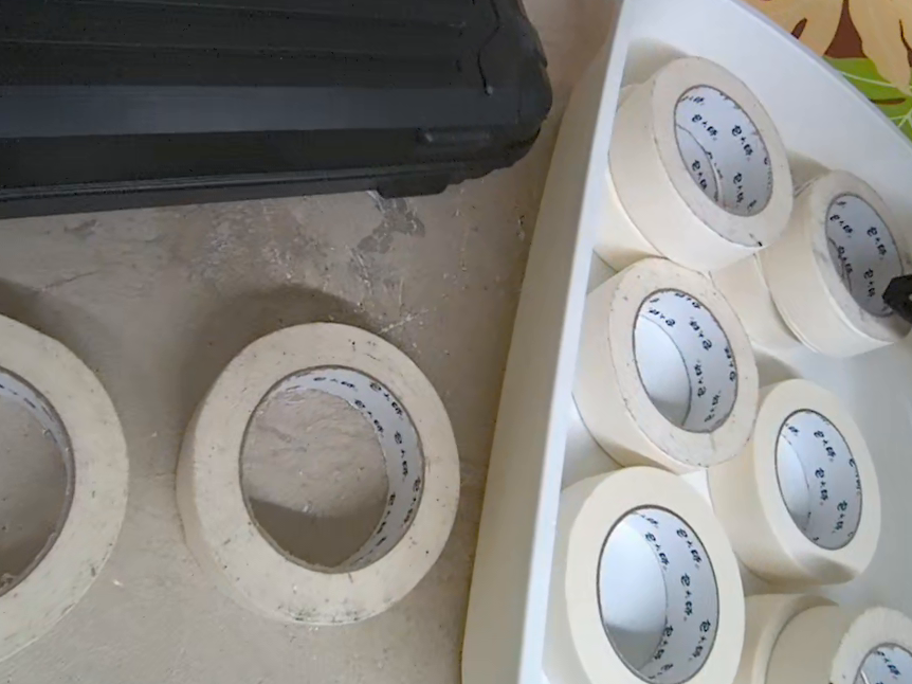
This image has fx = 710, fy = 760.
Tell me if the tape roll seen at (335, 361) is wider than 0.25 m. Nope.
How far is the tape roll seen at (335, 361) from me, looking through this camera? The camera is 31 cm from the tape roll seen at (335, 361).
